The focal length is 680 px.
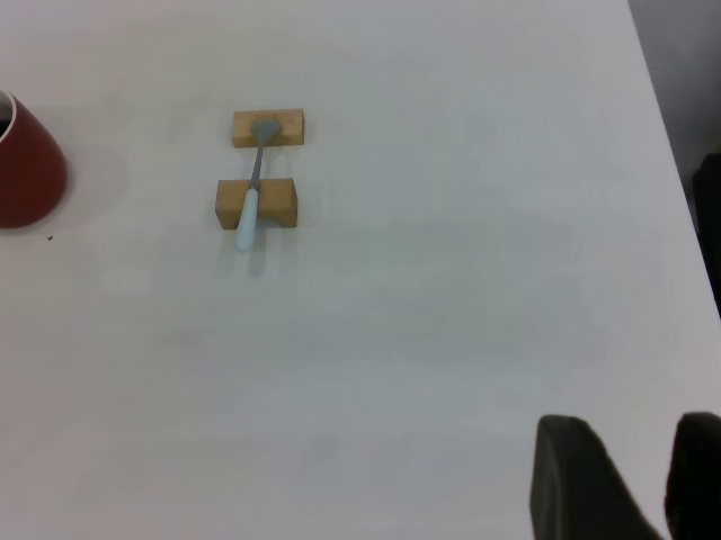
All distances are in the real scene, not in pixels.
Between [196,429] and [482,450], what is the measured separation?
197 mm

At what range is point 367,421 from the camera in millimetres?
477

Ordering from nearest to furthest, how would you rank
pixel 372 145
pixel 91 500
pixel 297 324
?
pixel 91 500
pixel 297 324
pixel 372 145

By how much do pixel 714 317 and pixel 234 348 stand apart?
35.3cm

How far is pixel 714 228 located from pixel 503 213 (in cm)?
29.3

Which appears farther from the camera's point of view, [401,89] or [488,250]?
[401,89]

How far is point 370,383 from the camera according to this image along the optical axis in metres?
0.490

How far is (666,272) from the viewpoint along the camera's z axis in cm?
52.6

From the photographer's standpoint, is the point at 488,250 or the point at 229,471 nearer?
the point at 229,471

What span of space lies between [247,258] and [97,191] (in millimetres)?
147

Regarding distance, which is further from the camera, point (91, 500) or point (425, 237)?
point (425, 237)

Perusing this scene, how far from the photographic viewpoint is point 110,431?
0.480 metres

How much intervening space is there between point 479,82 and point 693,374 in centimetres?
31.0

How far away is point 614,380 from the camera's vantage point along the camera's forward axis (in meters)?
0.486

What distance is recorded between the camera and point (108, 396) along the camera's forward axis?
49.2 cm

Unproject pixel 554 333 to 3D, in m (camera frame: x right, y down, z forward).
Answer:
(0.147, 0.042, 0.505)

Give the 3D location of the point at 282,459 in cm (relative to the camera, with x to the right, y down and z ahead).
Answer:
(-4.9, 12.5, 46.6)

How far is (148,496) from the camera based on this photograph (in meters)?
0.457

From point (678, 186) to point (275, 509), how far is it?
0.406 m

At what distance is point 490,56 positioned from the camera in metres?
0.643

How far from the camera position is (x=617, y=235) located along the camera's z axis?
543 millimetres

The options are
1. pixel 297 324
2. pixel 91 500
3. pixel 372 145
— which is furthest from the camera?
pixel 372 145

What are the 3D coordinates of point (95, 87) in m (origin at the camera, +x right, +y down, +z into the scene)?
(-0.240, -0.175, 0.640)
